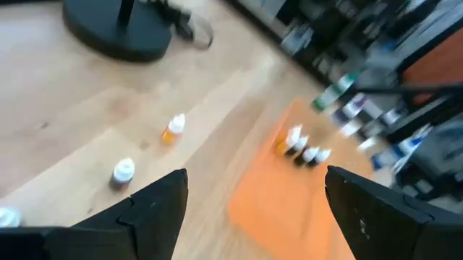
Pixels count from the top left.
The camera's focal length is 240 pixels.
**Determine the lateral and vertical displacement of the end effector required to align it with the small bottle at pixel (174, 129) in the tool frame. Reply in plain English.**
Shift 0.082m left and 0.039m down.

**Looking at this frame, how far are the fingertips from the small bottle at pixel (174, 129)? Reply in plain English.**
Roughly 0.194m.

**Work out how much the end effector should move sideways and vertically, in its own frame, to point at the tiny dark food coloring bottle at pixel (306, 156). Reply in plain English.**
Move the gripper 0.116m right and 0.123m down.

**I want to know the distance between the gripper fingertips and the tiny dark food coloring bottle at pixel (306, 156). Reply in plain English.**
I'd put it at 0.320m.

